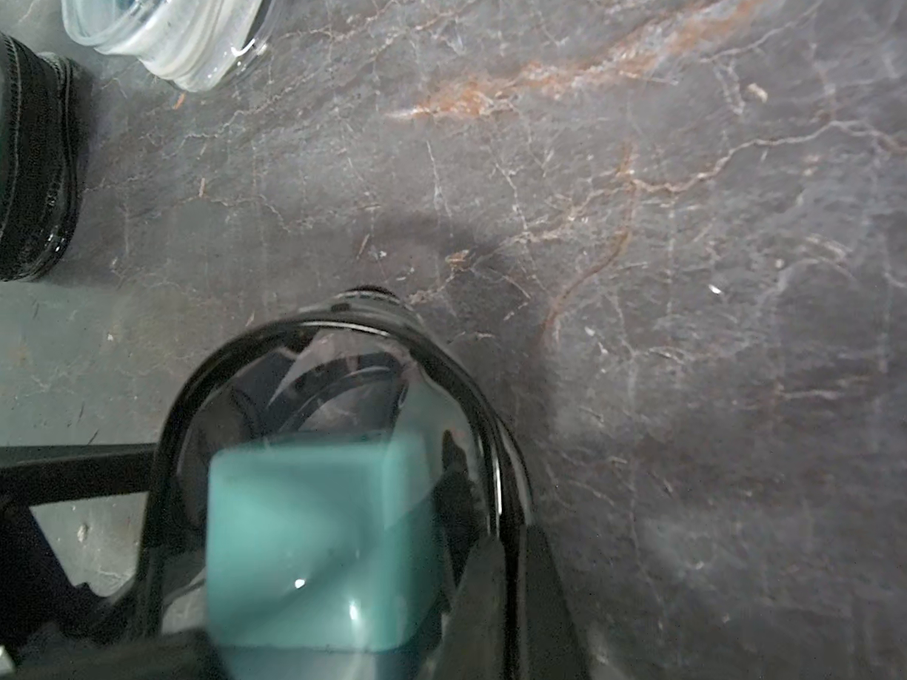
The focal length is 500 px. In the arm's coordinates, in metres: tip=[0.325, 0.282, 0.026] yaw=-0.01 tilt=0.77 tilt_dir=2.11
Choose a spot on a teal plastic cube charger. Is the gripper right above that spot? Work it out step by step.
Teal plastic cube charger: pixel (326, 537)
Going straight down, the gripper lands at: (538, 551)
Error right in the image ≈ -0.025 m
Error up in the image ≈ 0.008 m
Image right, in the arm's axes = (cos(yaw), sin(yaw)) = (cos(-0.01), sin(-0.01)) = (1.000, -0.010)
Image up, in the arm's axes = (-sin(yaw), cos(yaw)) = (0.010, 1.000)
Move = error right × image right + error up × image up = -0.025 × (1.000, -0.010) + 0.008 × (0.010, 1.000) = (-0.025, 0.008) m
Goal = tip + move = (0.325, 0.282) + (-0.025, 0.008) = (0.300, 0.290) m
Distance to move = √((-0.025)² + 0.008²) = 0.026 m
Lined up (within 0.02 m)? 0.026 ≥ 0.02, so no
